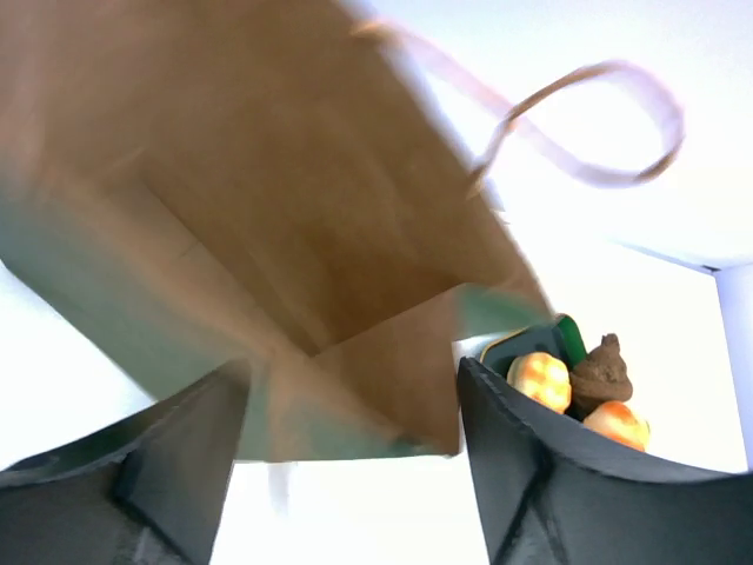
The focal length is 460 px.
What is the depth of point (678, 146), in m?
0.475
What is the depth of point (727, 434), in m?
0.750
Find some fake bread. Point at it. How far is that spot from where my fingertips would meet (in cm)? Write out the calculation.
Where the fingertips would meet: pixel (358, 362), depth ≈ 14.8 cm
Fake bread: pixel (537, 376), depth ≈ 48.9 cm
Forward = object depth - fingertip depth = 48.9 - 14.8 = 34.1 cm
Right of the fingertips ≈ 17.2 cm
Down from the fingertips ≈ 7.2 cm
Distance = sqrt(forward^2 + right^2 + down^2) = sqrt(34.1^2 + 17.2^2 + 7.2^2) = 38.9 cm
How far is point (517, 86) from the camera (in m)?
0.398
